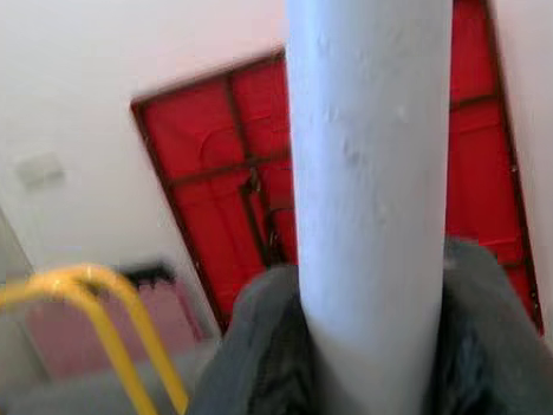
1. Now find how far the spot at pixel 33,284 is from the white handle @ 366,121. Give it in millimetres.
1097 mm
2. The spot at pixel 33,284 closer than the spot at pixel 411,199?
nope
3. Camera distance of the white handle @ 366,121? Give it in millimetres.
58 mm
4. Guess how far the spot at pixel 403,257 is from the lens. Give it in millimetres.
61 mm
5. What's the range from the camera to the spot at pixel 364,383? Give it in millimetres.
66 mm
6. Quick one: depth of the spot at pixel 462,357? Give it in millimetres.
63 mm
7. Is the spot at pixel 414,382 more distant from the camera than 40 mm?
yep
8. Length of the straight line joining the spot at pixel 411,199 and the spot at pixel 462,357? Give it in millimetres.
23 mm
